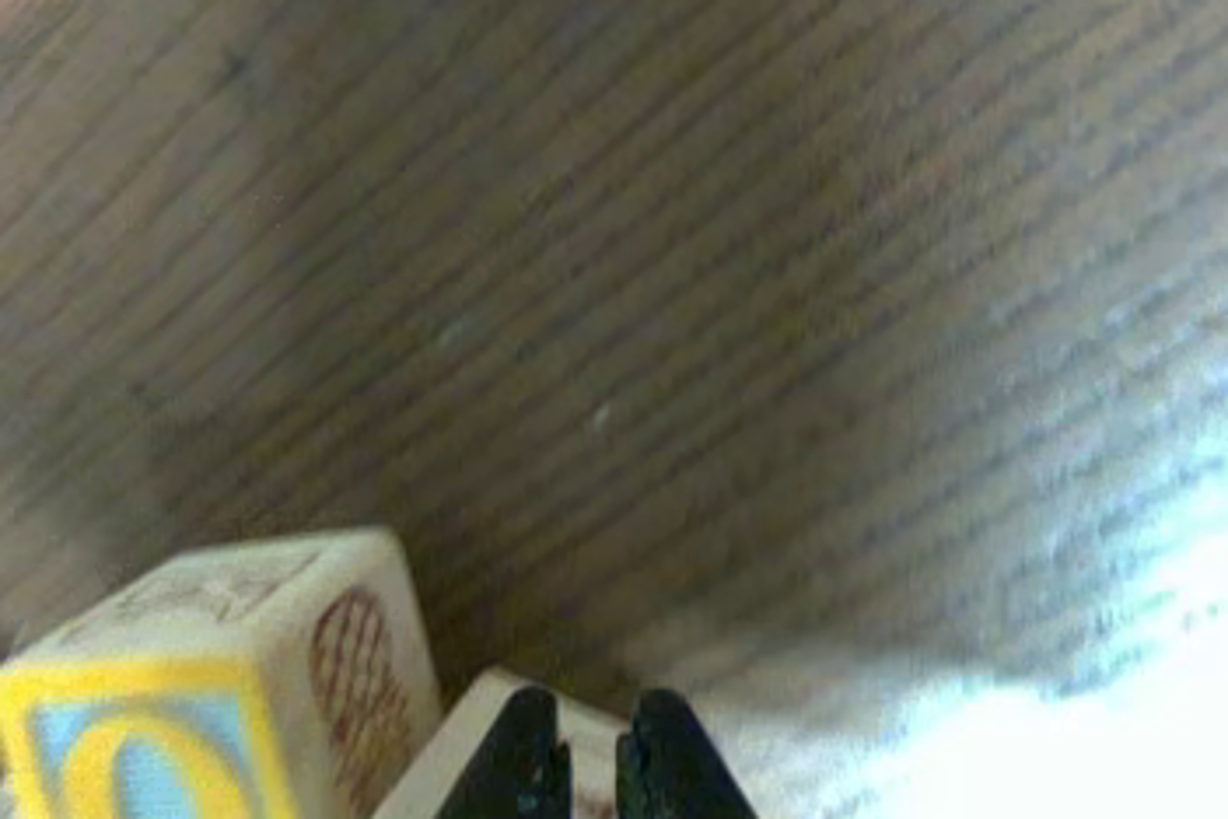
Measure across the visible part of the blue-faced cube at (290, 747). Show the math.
True size: about 4.1 cm
Opposite edges: (19, 815), (440, 710)
Size in the image = sqrt((440 - 19)^2 + (815 - 710)^2) = 434 px
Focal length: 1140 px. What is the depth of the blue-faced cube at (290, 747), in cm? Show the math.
Distance = focal length * true size / size in the image = 1140 * 4.1 / 434 = 10.8 cm
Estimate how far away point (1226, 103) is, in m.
0.096
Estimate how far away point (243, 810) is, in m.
0.099
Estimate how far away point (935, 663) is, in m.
0.111
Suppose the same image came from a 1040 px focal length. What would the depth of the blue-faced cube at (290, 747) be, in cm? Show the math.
Distance = focal length * true size / size in the image = 1040 * 4.1 / 434 = 9.8 cm
